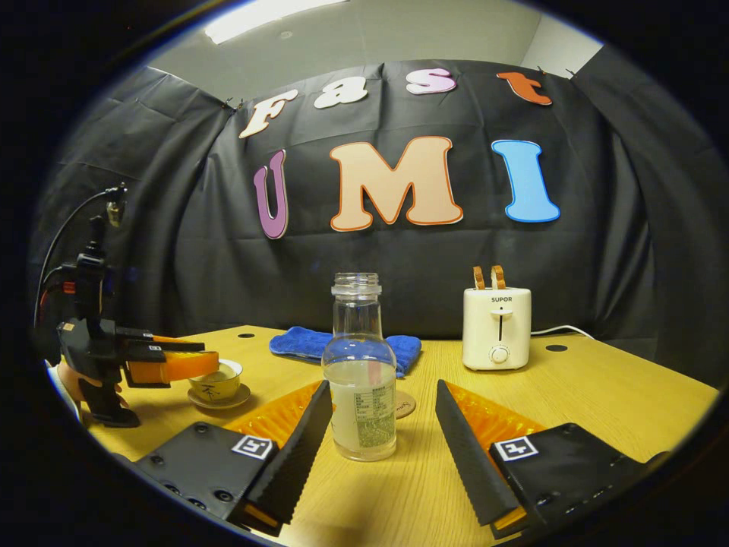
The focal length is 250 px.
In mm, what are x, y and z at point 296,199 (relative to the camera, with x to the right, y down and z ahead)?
(-232, -280, 759)

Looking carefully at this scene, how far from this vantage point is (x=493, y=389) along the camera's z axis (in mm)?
285

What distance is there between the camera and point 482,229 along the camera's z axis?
22.09 inches

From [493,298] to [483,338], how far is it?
0.080 metres

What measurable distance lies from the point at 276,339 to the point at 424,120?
828mm

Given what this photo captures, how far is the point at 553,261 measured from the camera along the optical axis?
1.597 ft

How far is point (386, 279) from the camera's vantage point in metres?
0.658

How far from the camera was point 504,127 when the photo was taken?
0.517 meters

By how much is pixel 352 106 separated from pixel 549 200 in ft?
2.485

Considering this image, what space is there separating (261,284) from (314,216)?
328mm

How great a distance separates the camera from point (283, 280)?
0.777 metres

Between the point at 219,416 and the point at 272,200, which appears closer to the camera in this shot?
the point at 219,416

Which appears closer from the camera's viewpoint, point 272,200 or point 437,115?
point 437,115

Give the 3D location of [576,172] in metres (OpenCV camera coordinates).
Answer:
(0.595, -0.346, 0.436)

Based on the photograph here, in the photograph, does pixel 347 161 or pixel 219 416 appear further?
pixel 347 161

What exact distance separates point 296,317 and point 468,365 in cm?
57.0

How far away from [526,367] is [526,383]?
75mm

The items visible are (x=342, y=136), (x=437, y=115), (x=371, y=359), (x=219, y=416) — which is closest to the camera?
(x=371, y=359)

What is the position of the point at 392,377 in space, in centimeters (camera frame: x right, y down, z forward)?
(1.9, 8.8, 16.5)

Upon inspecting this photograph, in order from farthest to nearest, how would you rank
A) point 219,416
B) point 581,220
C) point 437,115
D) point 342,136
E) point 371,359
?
point 342,136 > point 437,115 > point 581,220 > point 219,416 > point 371,359

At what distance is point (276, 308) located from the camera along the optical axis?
79.4cm

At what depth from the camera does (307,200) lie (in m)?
0.745

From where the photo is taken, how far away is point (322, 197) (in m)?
0.725
